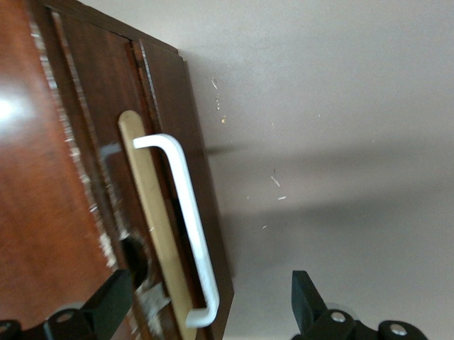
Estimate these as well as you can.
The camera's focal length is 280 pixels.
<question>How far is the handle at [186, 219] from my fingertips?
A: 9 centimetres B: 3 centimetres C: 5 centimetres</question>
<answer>C</answer>
